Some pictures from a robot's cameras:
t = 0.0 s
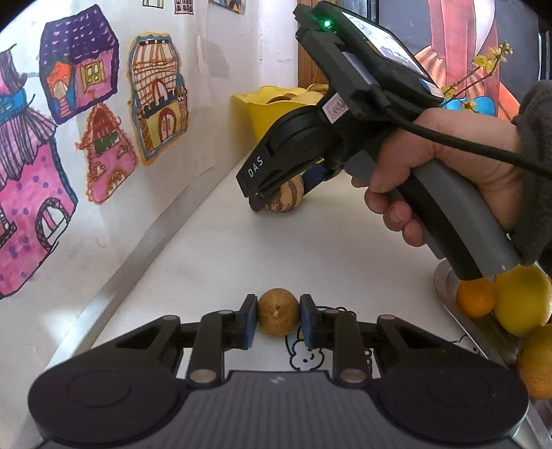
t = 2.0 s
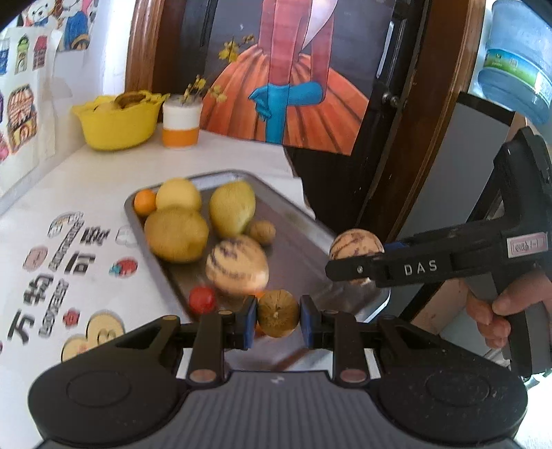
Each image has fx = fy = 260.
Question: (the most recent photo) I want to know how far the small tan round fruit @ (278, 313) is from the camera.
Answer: around 13.3cm

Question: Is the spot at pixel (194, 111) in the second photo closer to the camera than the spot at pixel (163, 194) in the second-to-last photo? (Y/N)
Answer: N

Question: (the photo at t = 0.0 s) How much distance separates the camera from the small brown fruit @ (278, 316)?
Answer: around 13.7cm

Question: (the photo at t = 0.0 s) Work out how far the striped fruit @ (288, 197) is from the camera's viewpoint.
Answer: around 24.1cm

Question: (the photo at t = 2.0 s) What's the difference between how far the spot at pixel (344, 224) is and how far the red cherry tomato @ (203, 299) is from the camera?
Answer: around 99.0cm

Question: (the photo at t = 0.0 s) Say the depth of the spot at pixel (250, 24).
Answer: around 30.3cm

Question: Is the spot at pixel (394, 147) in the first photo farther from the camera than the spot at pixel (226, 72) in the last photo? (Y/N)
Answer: N

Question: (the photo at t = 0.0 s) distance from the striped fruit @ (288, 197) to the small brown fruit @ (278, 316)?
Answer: around 13.2cm

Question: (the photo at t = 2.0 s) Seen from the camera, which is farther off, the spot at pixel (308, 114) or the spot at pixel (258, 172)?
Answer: the spot at pixel (308, 114)

